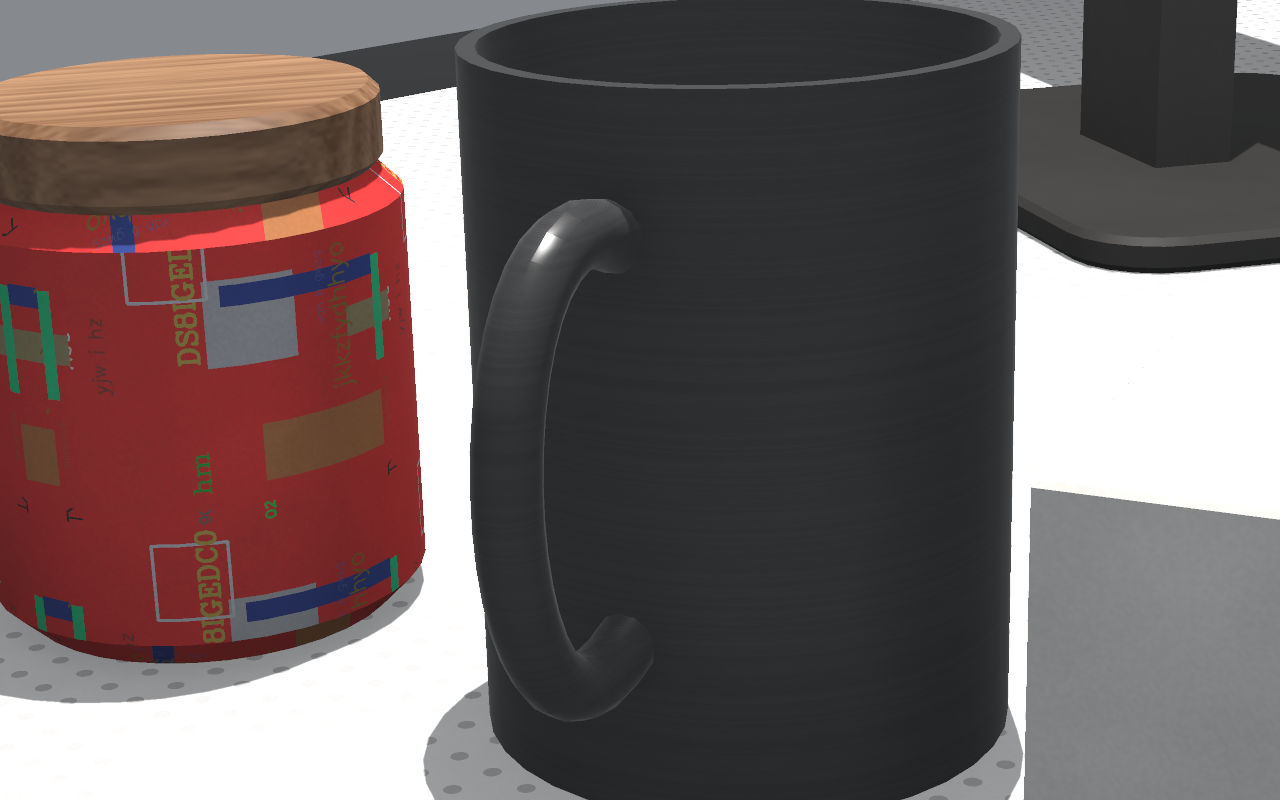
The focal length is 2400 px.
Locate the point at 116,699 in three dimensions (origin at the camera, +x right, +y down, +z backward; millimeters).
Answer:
(-90, 51, -412)

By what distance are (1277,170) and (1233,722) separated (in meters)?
0.472

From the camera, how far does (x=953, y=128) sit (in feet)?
1.122

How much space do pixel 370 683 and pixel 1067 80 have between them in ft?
1.913

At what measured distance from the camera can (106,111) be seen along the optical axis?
1.340ft

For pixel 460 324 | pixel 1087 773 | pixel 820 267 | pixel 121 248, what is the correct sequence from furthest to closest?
pixel 460 324 → pixel 121 248 → pixel 820 267 → pixel 1087 773

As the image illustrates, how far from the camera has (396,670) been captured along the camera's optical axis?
0.420 metres

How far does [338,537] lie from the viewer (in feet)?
1.391

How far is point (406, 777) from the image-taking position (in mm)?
381

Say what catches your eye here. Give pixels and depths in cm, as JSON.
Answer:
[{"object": "jar", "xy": [203, 357], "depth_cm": 40.3}]

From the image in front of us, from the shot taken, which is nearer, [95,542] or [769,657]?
[769,657]

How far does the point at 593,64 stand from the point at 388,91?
16.179ft

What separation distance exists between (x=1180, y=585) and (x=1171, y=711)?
0.054 feet

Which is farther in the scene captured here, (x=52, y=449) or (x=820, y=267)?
(x=52, y=449)

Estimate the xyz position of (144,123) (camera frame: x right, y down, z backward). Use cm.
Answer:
(-8.2, -4.6, -39.7)

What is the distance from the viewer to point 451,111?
0.906 m

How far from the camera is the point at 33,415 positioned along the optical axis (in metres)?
0.412

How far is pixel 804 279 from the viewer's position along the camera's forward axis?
33.8 cm
